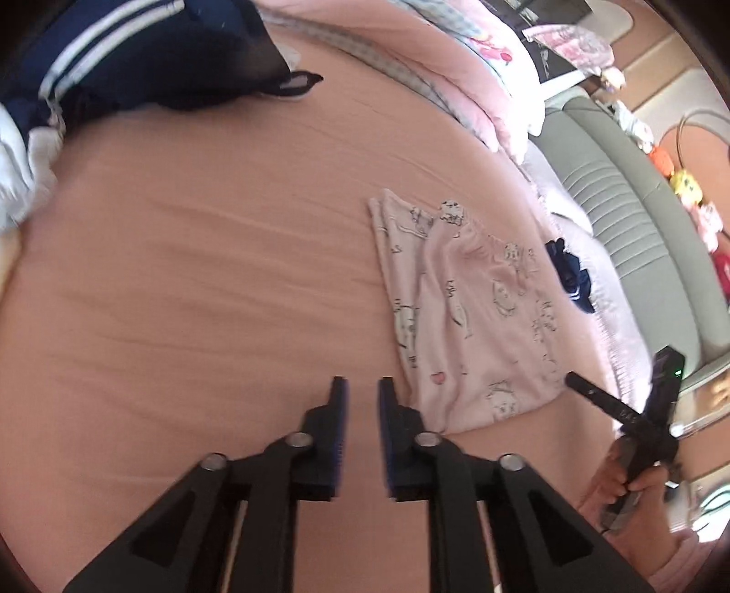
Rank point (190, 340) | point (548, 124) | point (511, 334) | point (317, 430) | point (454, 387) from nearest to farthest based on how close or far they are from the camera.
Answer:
1. point (317, 430)
2. point (190, 340)
3. point (454, 387)
4. point (511, 334)
5. point (548, 124)

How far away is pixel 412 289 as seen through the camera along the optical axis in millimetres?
202

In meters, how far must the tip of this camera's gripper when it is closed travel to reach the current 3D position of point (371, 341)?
0.043

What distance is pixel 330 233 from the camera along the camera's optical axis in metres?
0.188

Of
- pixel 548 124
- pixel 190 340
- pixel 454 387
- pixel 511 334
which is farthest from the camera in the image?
pixel 548 124

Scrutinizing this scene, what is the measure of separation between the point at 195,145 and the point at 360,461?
0.239 m

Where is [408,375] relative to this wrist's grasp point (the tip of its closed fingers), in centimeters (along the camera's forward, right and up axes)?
(4.2, 3.0, -0.6)

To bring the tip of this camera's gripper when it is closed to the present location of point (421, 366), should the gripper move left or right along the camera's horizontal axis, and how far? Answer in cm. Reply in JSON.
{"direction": "right", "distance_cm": 3.9}

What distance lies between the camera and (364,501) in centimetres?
12.6

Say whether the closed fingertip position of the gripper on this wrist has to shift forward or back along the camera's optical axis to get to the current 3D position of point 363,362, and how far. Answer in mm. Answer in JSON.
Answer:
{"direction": "forward", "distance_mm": 31}

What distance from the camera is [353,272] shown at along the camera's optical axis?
0.185 metres

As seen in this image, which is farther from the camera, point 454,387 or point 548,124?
point 548,124

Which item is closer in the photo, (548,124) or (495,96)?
(495,96)

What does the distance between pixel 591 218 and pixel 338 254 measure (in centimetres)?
112.3

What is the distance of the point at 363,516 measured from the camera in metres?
0.122

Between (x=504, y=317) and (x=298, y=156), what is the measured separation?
23.2 cm

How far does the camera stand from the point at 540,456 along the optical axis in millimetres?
215

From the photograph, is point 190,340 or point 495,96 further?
point 495,96

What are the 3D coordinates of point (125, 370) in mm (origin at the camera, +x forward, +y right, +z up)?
(93, -108, -28)

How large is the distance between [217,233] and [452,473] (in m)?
0.161

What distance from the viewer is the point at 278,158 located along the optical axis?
0.194 meters

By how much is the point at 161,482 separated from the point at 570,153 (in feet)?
4.806

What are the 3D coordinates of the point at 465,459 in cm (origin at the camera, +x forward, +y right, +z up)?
(6.9, 3.0, -4.3)

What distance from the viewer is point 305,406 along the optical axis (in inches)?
5.28

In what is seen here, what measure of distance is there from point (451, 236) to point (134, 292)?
0.221m

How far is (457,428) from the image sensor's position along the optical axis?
0.566 feet

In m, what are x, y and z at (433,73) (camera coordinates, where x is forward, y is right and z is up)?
(0.444, 0.158, 0.523)
